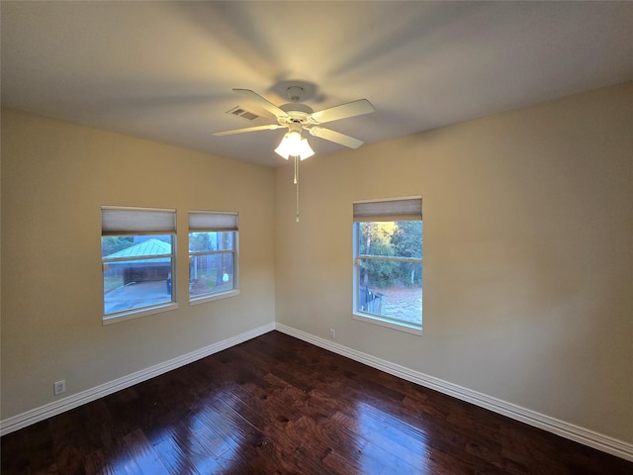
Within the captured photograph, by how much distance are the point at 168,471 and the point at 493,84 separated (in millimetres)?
3494

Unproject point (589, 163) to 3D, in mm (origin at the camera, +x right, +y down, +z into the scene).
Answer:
(2025, -546, 1910)

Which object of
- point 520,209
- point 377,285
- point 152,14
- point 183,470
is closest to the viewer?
point 152,14

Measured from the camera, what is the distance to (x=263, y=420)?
7.35 feet

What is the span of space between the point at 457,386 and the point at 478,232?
4.97ft

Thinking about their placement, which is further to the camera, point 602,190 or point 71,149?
point 71,149

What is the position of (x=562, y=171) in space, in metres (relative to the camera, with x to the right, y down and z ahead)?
(1.91, -0.51, 2.01)

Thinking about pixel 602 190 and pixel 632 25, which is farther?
pixel 602 190

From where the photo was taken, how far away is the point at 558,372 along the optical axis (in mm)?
2051

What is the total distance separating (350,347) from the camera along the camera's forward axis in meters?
3.33

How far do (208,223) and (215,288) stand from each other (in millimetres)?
921

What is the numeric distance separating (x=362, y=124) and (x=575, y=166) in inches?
66.8

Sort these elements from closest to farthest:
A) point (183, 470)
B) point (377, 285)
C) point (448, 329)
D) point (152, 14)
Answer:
point (152, 14), point (183, 470), point (448, 329), point (377, 285)

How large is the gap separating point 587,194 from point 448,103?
123cm

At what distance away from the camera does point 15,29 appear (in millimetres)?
1263

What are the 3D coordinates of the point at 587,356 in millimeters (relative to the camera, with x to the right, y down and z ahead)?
(2046, 898, 1944)

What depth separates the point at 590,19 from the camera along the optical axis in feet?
4.06

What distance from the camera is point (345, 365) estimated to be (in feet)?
10.3

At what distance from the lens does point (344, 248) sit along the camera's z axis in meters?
3.35

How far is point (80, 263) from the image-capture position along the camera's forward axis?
2428 millimetres

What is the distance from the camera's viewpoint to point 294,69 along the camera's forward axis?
161 cm

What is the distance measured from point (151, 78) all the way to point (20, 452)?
284 cm

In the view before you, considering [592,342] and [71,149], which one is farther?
[71,149]
